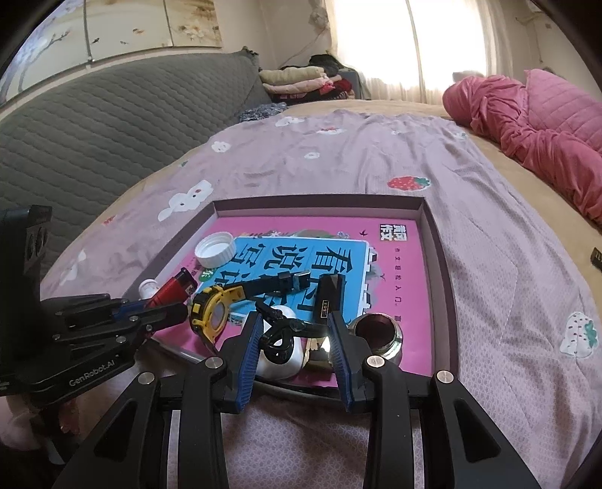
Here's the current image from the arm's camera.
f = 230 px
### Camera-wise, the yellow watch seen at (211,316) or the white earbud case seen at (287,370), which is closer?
The white earbud case

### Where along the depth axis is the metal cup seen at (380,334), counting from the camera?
Around 126 mm

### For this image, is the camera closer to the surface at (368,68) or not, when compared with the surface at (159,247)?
No

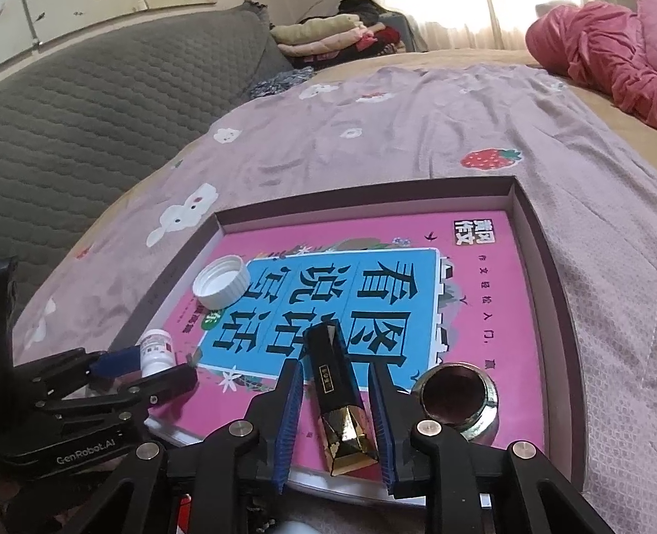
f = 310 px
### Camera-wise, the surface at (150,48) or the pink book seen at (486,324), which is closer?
The pink book seen at (486,324)

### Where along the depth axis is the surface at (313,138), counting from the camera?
Around 503 mm

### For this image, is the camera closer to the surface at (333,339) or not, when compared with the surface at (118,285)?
Yes

